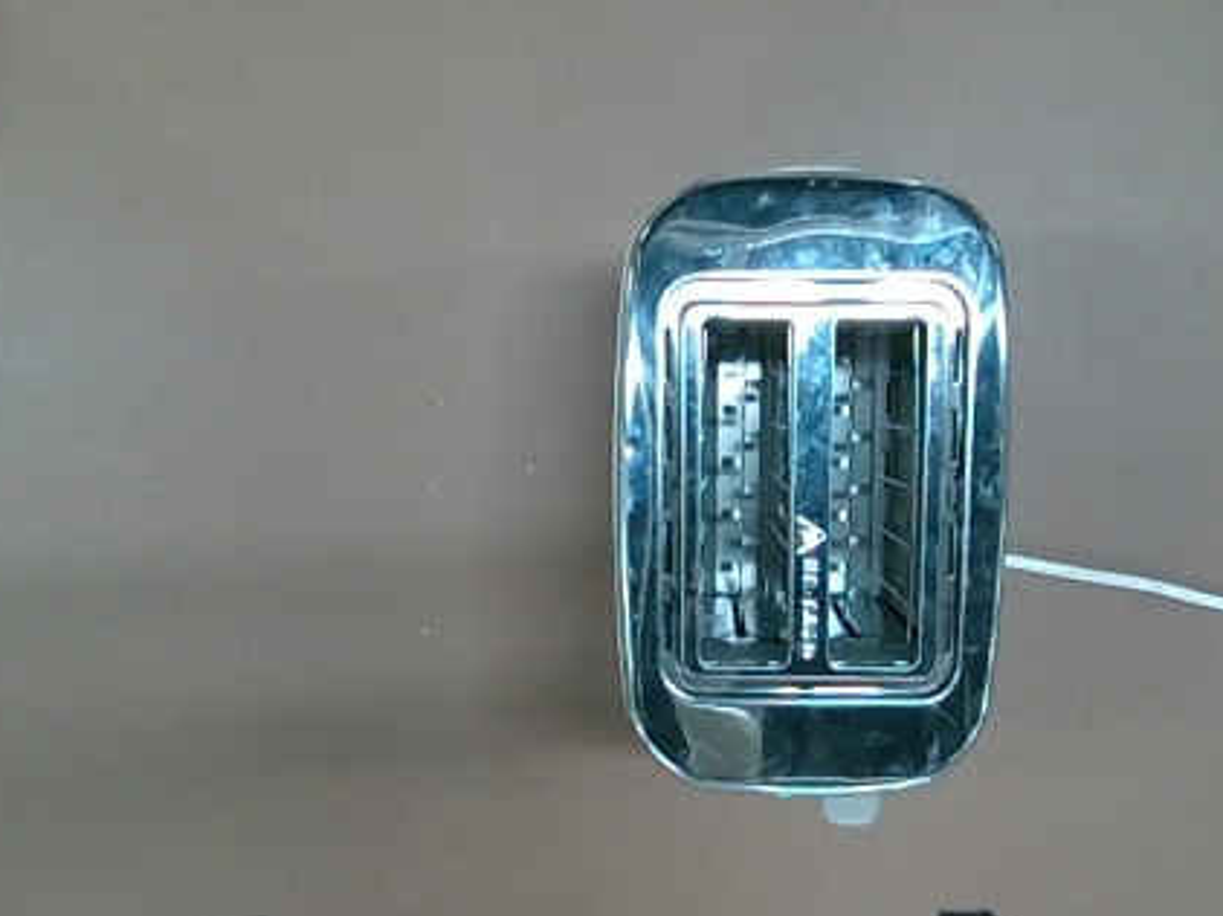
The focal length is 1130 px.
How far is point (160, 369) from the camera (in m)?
0.621
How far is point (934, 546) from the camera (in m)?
0.454
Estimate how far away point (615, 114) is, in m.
0.600
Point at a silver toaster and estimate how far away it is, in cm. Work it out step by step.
Location: (812, 404)
Opposite edges: (810, 172), (810, 792)
Apparent size = 792 − 172 = 620 px
Physical size ≈ 24.7 cm
Distance from the camera = focal length × physical size / apparent size = 1130 × 24.7 / 620 = 45.0 cm
